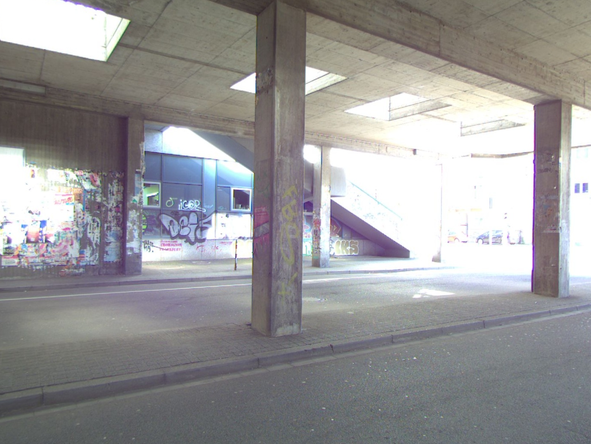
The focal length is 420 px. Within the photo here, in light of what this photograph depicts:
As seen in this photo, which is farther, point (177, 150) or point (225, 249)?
point (225, 249)

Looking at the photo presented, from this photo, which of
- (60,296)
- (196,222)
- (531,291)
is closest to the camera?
(60,296)

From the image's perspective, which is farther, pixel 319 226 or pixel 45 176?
pixel 319 226

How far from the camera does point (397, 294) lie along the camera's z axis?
357 inches

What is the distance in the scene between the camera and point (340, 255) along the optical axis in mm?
19536

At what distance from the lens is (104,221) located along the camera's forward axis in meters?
11.8

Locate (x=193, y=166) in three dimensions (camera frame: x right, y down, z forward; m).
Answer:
(-4.16, -2.17, 16.91)

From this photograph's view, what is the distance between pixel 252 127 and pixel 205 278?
712cm

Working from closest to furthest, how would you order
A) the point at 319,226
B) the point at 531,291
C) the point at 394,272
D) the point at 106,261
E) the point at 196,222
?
the point at 531,291 → the point at 106,261 → the point at 394,272 → the point at 319,226 → the point at 196,222

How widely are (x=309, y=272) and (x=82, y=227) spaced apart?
6992mm

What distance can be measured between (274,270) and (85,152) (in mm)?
8730

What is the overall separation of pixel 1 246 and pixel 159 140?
23.4 ft

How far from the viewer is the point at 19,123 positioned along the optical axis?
10566 mm

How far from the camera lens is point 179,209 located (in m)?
16.6

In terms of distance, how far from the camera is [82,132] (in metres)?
11.4

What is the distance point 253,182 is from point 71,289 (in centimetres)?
614

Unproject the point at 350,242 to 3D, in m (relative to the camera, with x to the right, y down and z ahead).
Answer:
(2.82, 1.04, 21.81)

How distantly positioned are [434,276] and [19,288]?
11402 millimetres

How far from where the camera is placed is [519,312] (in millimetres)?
7306

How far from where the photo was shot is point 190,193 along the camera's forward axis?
16873 mm

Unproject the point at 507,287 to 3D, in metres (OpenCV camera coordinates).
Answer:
(4.79, 1.43, 9.82)

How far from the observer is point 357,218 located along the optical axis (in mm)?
20047

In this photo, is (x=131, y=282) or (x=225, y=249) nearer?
(x=131, y=282)
